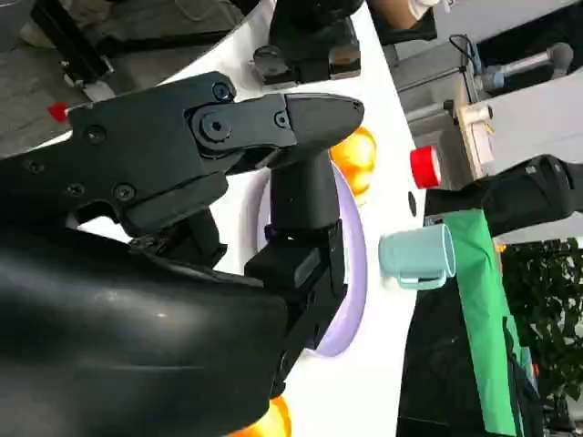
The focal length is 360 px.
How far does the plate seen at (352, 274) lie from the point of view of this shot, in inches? I'd say 16.1 inches.
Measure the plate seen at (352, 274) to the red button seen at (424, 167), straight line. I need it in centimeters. approx 46.2 centimeters
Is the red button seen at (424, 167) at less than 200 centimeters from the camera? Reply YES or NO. YES
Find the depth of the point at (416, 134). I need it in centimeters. Maybe 186.4 centimeters.
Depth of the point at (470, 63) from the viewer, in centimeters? Its depth is about 190.9 centimeters.
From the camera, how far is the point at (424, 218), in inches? Around 47.9 inches.
